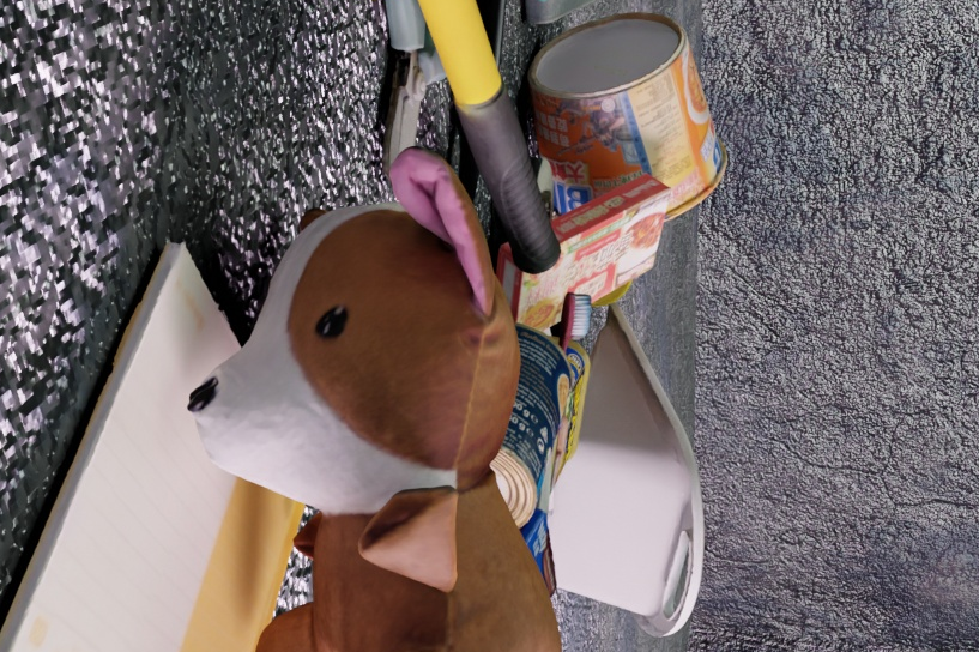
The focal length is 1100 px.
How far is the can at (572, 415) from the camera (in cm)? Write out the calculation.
Opposite edges: (564, 346), (554, 488)
Physical size parallel to the image plane ≈ 10.0 cm
Size in the image = √((564 − 554)² + (488 − 346)²) = 142 px
Distance = focal length × physical size / size in the image = 1100 × 10.0 / 142 = 77.5 cm
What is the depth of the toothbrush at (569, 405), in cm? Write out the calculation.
Opposite edges: (572, 293), (548, 509)
Physical size parallel to the image plane ≈ 14.0 cm
Size in the image = √((572 − 548)² + (509 − 293)²) = 217 px
Distance = focal length × physical size / size in the image = 1100 × 14.0 / 217 = 71.0 cm
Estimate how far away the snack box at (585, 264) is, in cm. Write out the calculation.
Opposite edges: (501, 283), (670, 195)
Physical size parallel to the image plane ≈ 13.5 cm
Size in the image = √((670 − 501)² + (283 − 195)²) = 191 px
Distance = focal length × physical size / size in the image = 1100 × 13.5 / 191 = 77.7 cm
